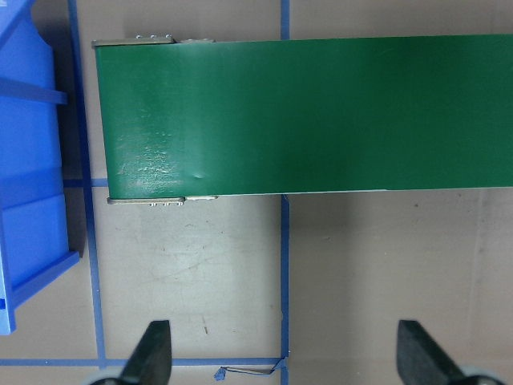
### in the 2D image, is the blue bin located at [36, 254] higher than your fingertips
yes

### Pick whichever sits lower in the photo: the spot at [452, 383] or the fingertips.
the spot at [452, 383]

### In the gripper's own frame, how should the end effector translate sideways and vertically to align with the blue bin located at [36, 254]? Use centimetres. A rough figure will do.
left 25 centimetres, down 3 centimetres

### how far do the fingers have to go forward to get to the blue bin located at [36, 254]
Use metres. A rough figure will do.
0.22 metres

